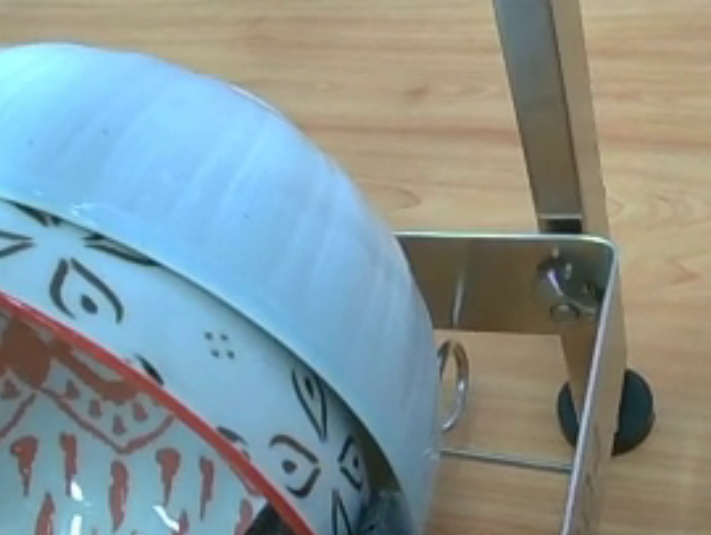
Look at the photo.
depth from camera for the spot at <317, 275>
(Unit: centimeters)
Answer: 13.9 cm
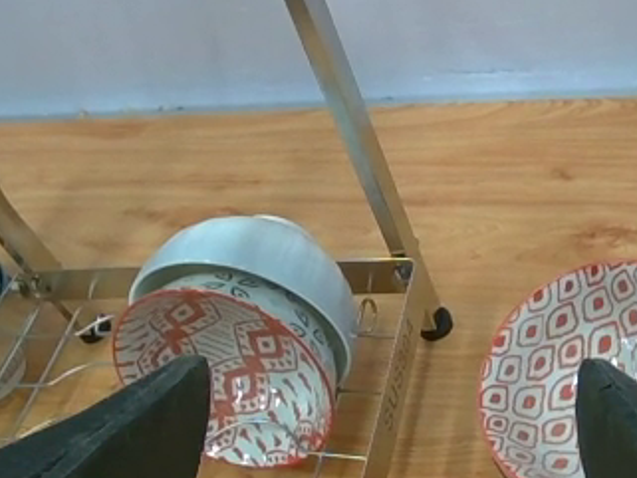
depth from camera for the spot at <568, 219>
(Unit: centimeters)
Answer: 51.2 cm
